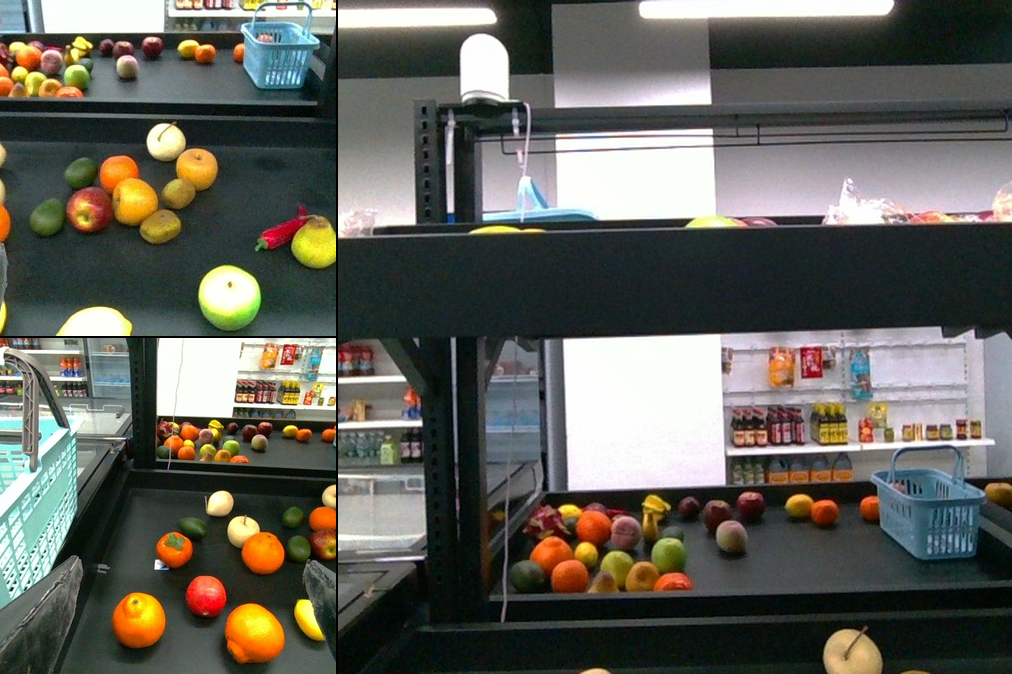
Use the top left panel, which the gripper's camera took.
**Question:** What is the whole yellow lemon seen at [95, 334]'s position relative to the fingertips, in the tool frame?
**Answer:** left: 5.8 centimetres, down: 35.9 centimetres, forward: 25.6 centimetres

